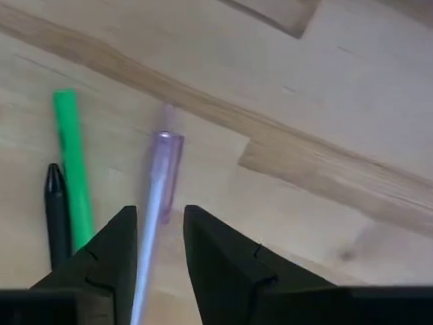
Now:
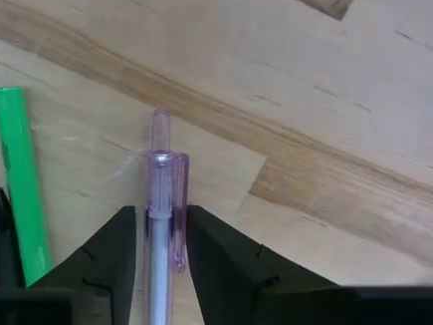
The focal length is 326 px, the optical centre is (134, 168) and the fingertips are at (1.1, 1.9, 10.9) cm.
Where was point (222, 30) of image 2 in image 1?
[214, 46]
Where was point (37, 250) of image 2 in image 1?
[82, 212]
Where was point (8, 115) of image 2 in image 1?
[65, 110]
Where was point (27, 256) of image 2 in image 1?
[74, 216]
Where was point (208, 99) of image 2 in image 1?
[203, 94]
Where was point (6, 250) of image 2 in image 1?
[59, 211]
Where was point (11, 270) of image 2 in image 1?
[62, 227]
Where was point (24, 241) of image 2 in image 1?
[73, 204]
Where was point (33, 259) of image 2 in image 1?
[80, 217]
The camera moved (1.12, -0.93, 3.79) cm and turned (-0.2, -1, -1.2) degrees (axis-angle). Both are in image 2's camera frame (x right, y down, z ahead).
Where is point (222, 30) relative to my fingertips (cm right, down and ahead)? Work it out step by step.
In image 1: (214, 46)
Lens distortion: small
Corrected for the turn = (214, 46) rotated by (0.2, 1, 1.2) degrees = (223, 46)
Parallax in y = 46 - 30 = 16 px
Pixels from centre = 46 - 168 = -122 px
Depth = (focal length * move down - pixels from centre * move ahead) / parallax = (326 * (-0.93) - (-122) * 3.79) / 16 = (-303.18 - (-462.38)) / 16 = 159.2 / 16 = 9.9 cm
Right of the camera = (x - centre x) * depth / focal length = (222 - 134) * 9.9 / 326 = 2.7 cm
Down from the camera = (y - centre y) * depth / focal length = (30 - 168) * 9.9 / 326 = -4.2 cm
From the fingertips = (right, down, depth) - fingertips = (2.7, -4.2, 9.9) - (1.1, 1.9, 10.9) = (1.6, -6.1, -1.0) cm
Would closing now pinch that exact spot? no
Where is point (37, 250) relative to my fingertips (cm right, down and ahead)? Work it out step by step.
In image 1: (82, 212)
Lens distortion: small
Corrected for the turn = (82, 212) rotated by (0.2, 1, 1.2) degrees = (87, 210)
Parallax in x = 87 - 37 = 50 px
Pixels from centre = 87 - 134 = -47 px
Depth = (focal length * move right - pixels from centre * move ahead) / parallax = (326 * 1.12 - (-47) * 3.79) / 50 = (365.12 - (-178.13)) / 50 = 543.25 / 50 = 10.9 cm
Right of the camera = (x - centre x) * depth / focal length = (37 - 134) * 10.9 / 326 = -3.2 cm
Down from the camera = (y - centre y) * depth / focal length = (250 - 168) * 10.9 / 326 = 2.7 cm
From the fingertips = (right, down, depth) - fingertips = (-3.2, 2.7, 10.9) - (1.1, 1.9, 10.9) = (-4.3, 0.8, 0.0) cm
Would closing now pinch that exact spot? maybe
